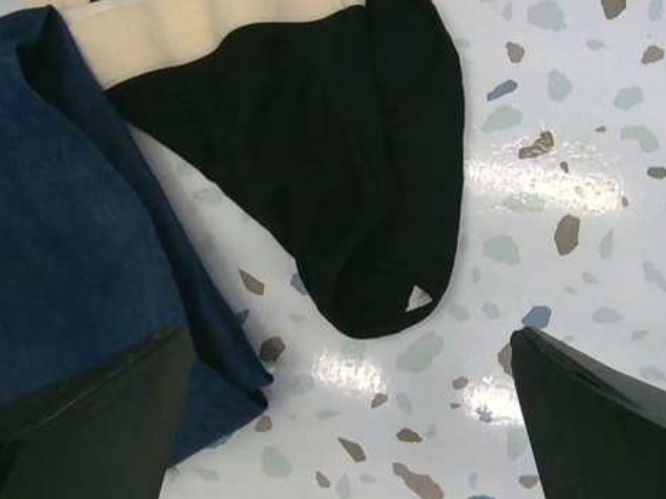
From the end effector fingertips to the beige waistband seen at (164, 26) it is 22.8 cm.
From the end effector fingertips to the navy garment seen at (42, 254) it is 21.7 cm.
